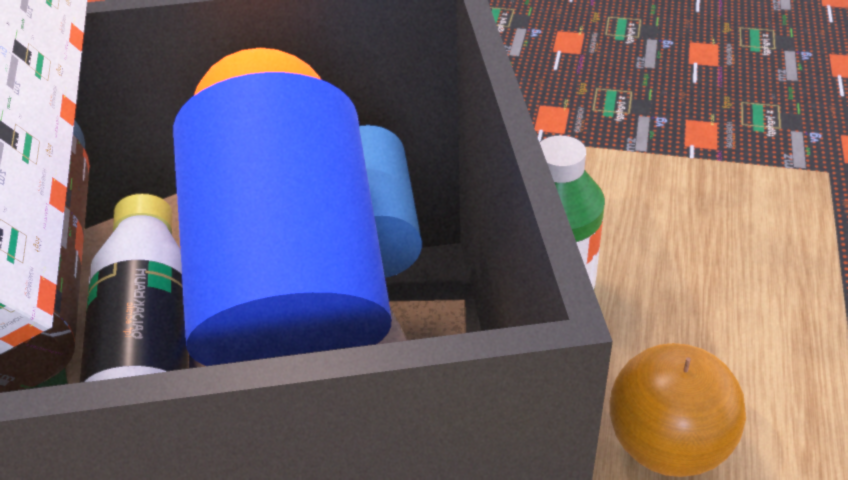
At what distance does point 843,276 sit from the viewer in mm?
1836

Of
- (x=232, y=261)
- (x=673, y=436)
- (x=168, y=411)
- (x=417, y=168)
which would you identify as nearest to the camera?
(x=168, y=411)

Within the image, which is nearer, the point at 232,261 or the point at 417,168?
the point at 232,261

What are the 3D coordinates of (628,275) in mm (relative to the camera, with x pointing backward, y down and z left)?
(-680, 25, -146)

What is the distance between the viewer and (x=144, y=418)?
34.5 cm

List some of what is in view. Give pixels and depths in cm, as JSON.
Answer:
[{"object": "mug", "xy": [276, 222], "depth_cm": 38.6}]

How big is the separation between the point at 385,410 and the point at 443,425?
0.03 m

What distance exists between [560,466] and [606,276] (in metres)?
0.29

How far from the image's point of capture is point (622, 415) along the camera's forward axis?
1.757 feet

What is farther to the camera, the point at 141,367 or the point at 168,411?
the point at 141,367

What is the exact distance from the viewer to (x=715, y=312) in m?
0.65

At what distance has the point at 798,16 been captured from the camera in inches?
99.55

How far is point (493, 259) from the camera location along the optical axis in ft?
1.78

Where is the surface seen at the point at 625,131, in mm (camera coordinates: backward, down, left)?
(-2195, -251, -466)

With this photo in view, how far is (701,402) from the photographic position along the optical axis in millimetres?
516

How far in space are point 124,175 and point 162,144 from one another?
0.04 meters

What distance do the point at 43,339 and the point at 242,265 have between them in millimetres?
136

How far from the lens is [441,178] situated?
662 millimetres
